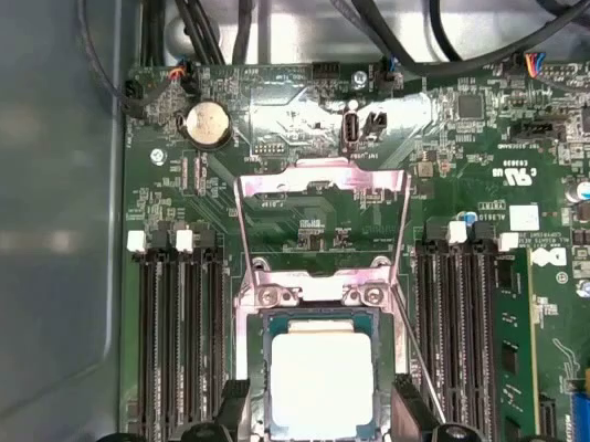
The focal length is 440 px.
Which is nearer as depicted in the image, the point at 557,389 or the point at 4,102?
the point at 4,102

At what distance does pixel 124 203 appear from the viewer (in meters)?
0.203

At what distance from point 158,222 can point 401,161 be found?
0.378 ft

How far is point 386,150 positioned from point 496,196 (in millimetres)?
55

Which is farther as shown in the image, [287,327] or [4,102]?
[287,327]

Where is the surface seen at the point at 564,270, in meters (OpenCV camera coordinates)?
(0.123, 0.022, 0.198)

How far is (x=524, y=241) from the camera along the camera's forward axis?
199 mm

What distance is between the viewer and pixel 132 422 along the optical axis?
193 mm

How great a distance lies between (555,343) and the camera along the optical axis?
0.195 metres

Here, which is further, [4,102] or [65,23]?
[65,23]

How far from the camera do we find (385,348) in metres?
0.193

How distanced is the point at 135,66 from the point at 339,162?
114 mm

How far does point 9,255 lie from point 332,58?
6.57 inches

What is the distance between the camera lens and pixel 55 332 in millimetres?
151

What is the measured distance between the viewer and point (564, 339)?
0.195 meters

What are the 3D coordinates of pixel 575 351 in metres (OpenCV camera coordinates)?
(0.126, 0.059, 0.195)

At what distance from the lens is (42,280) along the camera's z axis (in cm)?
14.4
